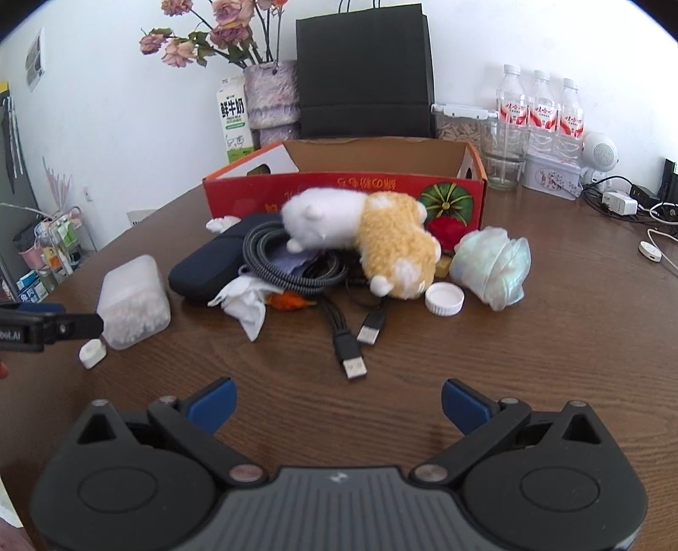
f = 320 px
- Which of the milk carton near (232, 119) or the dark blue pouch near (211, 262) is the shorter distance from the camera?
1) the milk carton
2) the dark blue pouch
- 2
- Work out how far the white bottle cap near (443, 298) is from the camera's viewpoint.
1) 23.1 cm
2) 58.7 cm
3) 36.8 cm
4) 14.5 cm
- 1
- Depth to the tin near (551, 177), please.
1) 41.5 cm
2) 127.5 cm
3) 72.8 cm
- 1
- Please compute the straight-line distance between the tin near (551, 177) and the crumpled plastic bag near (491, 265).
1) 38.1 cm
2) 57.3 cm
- 1
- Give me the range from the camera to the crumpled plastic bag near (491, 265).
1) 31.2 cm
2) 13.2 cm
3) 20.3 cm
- 3
